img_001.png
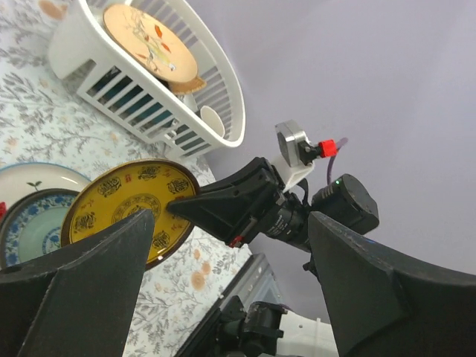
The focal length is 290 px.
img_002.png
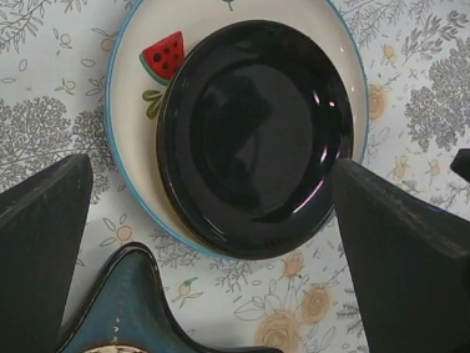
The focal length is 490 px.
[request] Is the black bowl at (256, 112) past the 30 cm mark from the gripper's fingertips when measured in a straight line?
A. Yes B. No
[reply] B
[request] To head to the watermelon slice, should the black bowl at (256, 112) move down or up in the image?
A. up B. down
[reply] A
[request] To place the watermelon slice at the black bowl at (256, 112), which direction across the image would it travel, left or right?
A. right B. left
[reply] A
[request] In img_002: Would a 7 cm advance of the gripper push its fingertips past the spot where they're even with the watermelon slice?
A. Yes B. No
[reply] B
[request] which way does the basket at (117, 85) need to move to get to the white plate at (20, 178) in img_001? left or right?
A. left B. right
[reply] A
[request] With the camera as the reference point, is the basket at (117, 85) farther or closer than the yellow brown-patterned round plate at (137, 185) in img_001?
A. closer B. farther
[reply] B
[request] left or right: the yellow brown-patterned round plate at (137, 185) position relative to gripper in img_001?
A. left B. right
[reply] A
